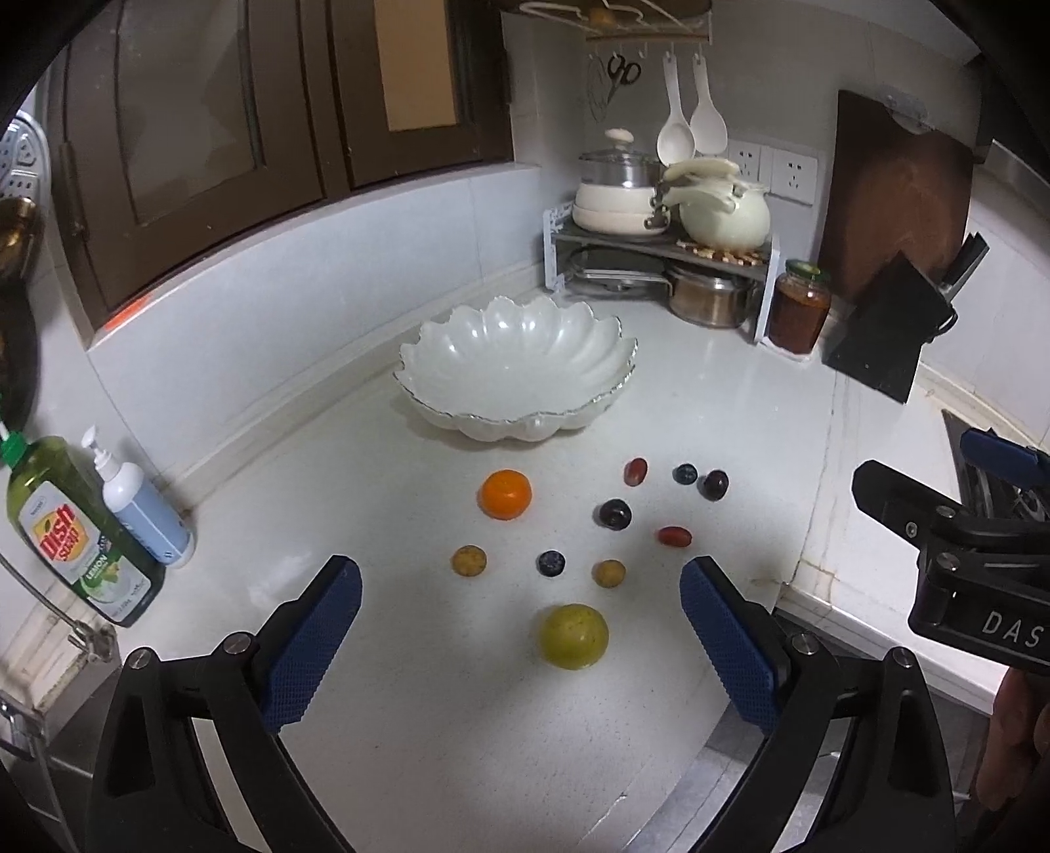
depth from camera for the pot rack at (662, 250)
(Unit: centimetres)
roughly 55.3 centimetres
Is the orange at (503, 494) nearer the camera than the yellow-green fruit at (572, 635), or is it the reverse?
the yellow-green fruit
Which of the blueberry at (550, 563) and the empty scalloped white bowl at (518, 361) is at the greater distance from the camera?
the empty scalloped white bowl
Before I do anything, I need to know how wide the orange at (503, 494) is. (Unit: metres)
roughly 0.049 metres
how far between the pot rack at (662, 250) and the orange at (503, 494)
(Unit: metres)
roughly 0.470 metres
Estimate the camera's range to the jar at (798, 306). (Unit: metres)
roughly 0.486 metres
